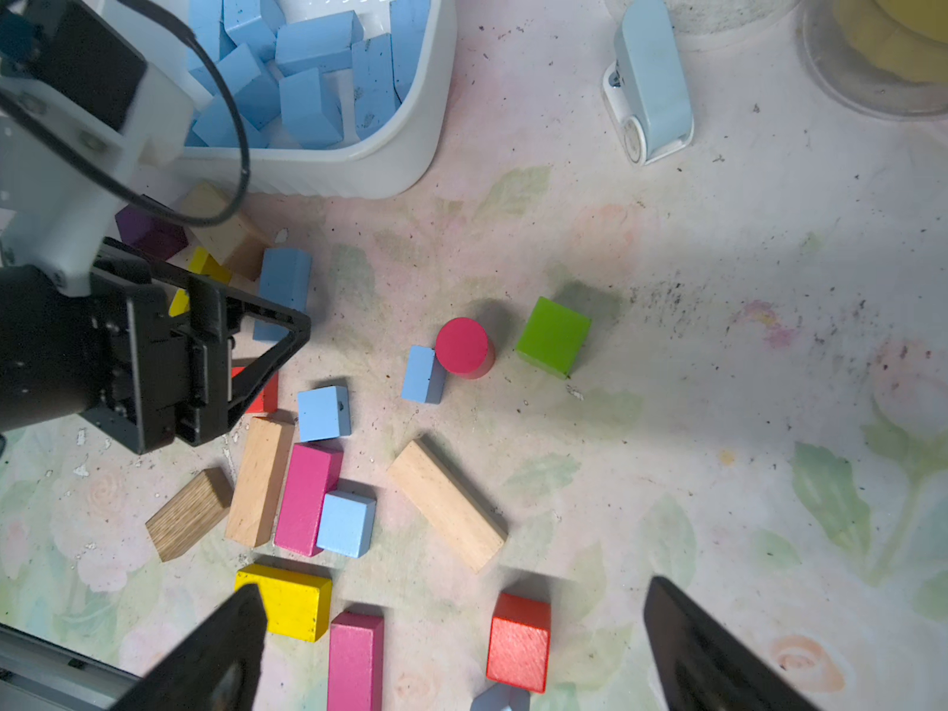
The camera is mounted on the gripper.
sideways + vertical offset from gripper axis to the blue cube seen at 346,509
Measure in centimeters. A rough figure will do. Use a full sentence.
Aligning the claw with the blue cube seen at 346,509 in gripper coordinates takes 6 centimeters left and 9 centimeters down.
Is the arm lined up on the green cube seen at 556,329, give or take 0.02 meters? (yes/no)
No
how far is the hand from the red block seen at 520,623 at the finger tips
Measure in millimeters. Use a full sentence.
The gap from the gripper tips to the red block seen at 520,623 is around 128 millimeters.
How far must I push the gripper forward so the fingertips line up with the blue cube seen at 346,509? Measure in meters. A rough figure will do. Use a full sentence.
Projected onto the approach axis, the distance from the fingertips to the blue cube seen at 346,509 comes to 0.12 meters.
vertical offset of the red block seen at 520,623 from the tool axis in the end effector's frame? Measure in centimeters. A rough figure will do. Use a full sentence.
The TCP, moving up or down in the gripper's frame to center on the red block seen at 520,623, needs to go 11 centimeters down.
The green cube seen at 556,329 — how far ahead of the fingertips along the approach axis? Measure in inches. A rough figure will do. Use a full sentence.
In the pointing direction, the distance still to close between the jaws and the green cube seen at 556,329 is 5 inches.
